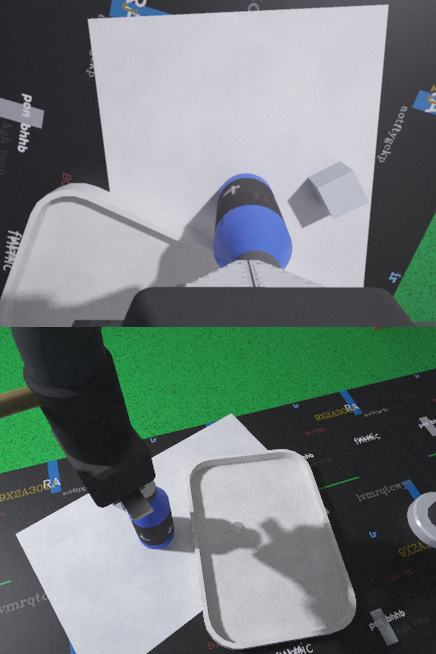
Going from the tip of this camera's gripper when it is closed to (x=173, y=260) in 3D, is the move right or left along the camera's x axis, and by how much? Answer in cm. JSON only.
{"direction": "left", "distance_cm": 6.0}

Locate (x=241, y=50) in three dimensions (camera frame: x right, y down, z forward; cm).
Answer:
(2.1, -9.7, 26.9)

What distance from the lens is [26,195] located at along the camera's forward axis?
0.31 metres

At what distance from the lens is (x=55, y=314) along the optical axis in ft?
1.11

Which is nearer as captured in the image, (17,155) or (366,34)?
(366,34)

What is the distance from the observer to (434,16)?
10.14 inches

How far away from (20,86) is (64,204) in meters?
0.12

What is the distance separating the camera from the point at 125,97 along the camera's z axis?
28.2 cm

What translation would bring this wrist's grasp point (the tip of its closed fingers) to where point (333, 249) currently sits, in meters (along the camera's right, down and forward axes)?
(0.101, 0.037, 0.165)

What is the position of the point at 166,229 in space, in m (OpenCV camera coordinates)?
(-0.048, 0.061, 0.291)

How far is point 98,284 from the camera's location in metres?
0.33

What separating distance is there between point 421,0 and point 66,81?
1.008ft

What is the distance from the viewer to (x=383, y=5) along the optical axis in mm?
257

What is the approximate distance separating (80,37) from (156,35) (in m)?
0.07

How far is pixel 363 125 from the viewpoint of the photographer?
0.28 m

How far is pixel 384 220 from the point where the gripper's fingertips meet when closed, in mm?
214

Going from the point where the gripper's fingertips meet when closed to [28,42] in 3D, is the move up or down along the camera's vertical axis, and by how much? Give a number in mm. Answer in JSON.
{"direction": "up", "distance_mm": 155}

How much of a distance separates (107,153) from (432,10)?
0.30 metres

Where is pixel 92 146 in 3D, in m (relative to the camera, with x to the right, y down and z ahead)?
(-0.118, -0.016, 0.295)

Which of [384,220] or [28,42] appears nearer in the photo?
[28,42]

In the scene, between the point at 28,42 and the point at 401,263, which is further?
the point at 401,263

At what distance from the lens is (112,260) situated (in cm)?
32.1

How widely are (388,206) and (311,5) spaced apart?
7.73 inches

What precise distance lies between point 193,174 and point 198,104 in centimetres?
6.6

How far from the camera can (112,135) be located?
0.29m
